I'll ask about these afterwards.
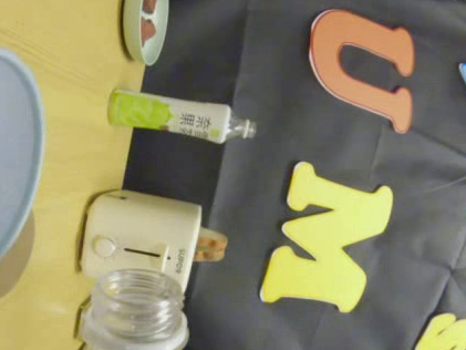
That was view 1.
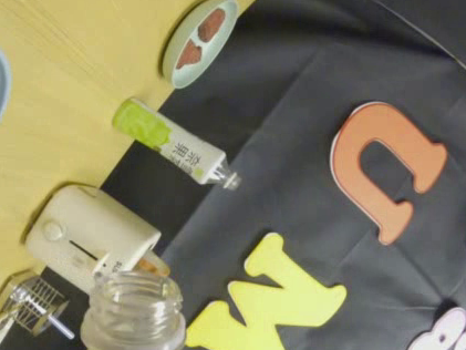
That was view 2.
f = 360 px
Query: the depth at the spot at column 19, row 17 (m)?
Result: 0.212
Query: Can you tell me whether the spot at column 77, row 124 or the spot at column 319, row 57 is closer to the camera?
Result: spot at column 77, row 124
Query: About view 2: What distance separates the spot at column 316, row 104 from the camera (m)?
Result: 0.767
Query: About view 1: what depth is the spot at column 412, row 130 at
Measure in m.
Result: 0.796
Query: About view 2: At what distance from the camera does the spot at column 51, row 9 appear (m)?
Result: 0.242
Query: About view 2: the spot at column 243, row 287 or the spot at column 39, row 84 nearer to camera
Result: spot at column 39, row 84
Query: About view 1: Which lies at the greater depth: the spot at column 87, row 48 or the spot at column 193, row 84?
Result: spot at column 193, row 84
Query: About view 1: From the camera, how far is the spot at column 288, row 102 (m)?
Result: 0.737
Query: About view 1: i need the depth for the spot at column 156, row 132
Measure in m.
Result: 0.696
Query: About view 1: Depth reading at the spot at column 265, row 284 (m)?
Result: 0.742
